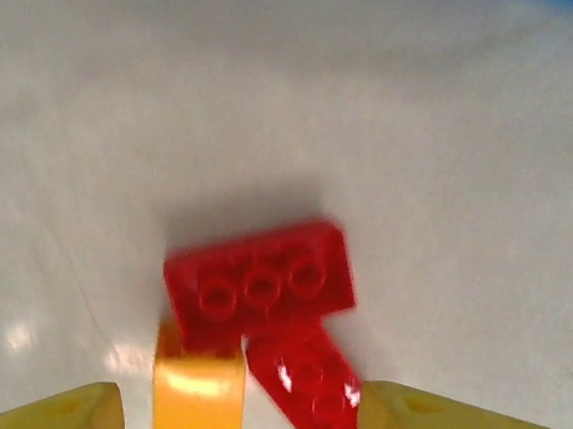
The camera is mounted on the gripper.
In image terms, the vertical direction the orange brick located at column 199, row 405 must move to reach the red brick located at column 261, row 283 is up.
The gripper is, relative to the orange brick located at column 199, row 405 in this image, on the right.
